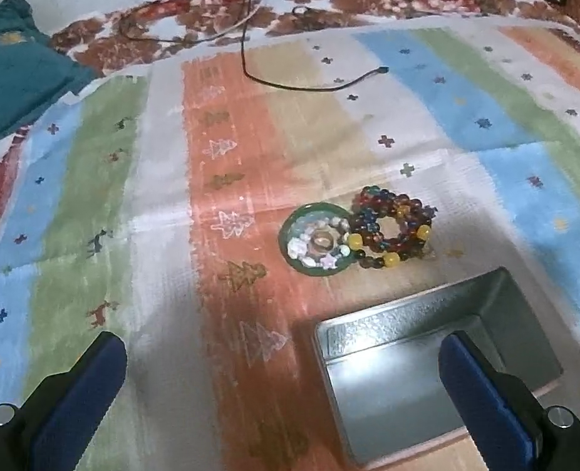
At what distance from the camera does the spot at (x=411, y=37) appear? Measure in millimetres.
625
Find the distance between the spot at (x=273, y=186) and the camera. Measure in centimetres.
40.0
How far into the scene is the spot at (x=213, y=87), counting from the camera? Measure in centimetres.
54.7
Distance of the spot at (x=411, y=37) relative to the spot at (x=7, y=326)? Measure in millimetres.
762
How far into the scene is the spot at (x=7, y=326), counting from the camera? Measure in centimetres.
30.9
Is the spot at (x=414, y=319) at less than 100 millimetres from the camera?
No
